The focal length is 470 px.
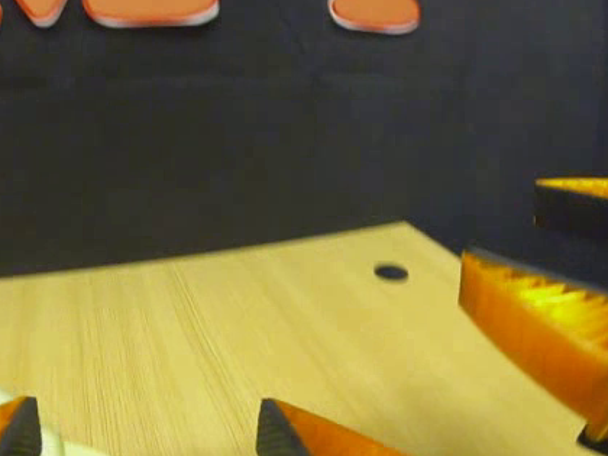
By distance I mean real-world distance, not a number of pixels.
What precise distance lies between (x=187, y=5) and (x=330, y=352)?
509mm

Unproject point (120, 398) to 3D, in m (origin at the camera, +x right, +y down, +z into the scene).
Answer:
(-0.186, 0.216, 0.445)

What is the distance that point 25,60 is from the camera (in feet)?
1.418

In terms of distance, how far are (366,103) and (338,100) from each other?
0.183ft

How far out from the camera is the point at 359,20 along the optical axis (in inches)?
24.08

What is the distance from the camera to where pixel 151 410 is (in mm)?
435

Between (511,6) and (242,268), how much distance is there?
2.434 feet

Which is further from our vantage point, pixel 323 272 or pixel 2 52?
pixel 323 272

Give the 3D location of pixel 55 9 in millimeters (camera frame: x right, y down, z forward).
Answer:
(-262, -288, 415)

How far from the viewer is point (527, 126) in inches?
36.07

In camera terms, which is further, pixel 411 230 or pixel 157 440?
pixel 411 230

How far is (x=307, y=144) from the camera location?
2.257ft

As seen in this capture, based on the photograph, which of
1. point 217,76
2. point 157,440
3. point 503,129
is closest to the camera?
point 157,440

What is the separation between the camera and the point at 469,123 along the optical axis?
2.710ft

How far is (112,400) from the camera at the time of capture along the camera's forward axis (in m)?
0.439

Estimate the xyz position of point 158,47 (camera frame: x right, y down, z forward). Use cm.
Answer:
(-16.5, -25.4, 50.7)

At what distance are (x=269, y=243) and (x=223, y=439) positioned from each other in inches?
16.27

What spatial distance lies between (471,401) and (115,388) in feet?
1.363

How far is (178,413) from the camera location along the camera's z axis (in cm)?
43.8

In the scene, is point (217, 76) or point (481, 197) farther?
point (481, 197)

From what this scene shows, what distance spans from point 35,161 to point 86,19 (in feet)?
0.716

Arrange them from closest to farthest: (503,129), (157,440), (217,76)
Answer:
(157,440), (217,76), (503,129)

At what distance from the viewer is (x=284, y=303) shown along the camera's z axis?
644 millimetres
